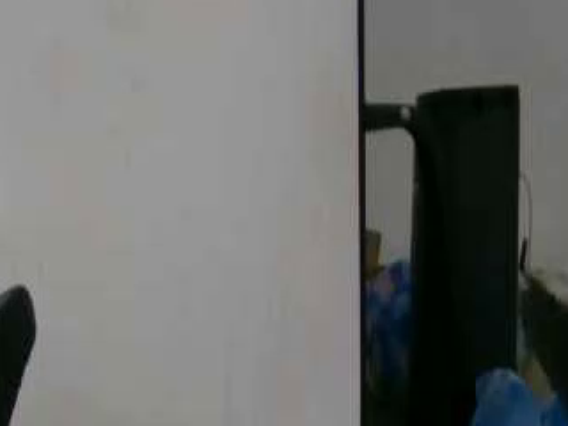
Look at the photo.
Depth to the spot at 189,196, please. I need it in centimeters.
45.7 cm
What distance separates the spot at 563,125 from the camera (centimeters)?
257.7 cm
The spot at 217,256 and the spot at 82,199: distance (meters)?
0.112 m
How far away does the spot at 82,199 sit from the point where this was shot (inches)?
16.9 in
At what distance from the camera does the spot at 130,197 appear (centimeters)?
44.2 cm
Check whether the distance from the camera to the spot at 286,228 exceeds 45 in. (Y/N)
N
